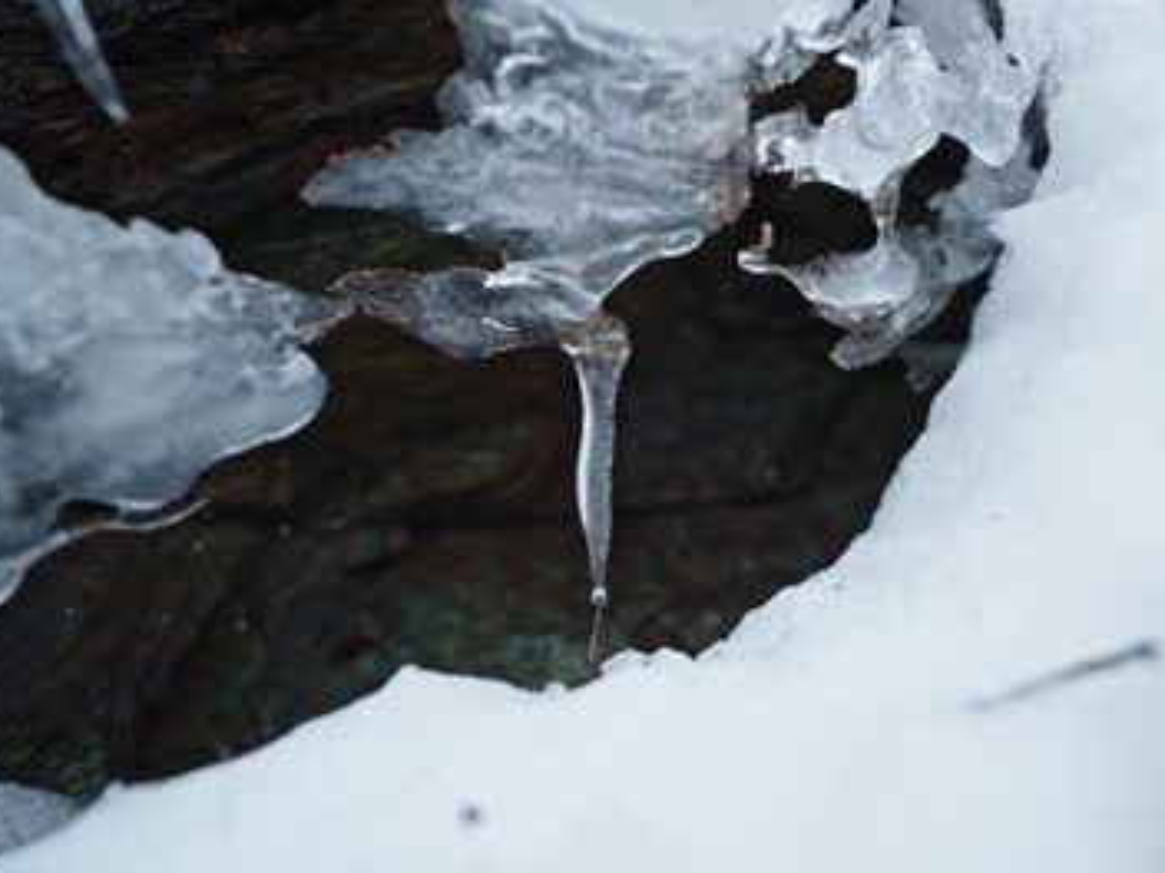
Let me know the depth of the small stick. In inches, please. Leave out the unit.
15.3
Let me know the depth of the long icicle near (597, 451). In inches, please. Leave out the unit.
18.7
Let me know the depth of point (789, 18). In inches, please. Leave out the unit.
17.9
Let me know the depth of point (617, 206). In inches, please. Leave out the unit.
18.2
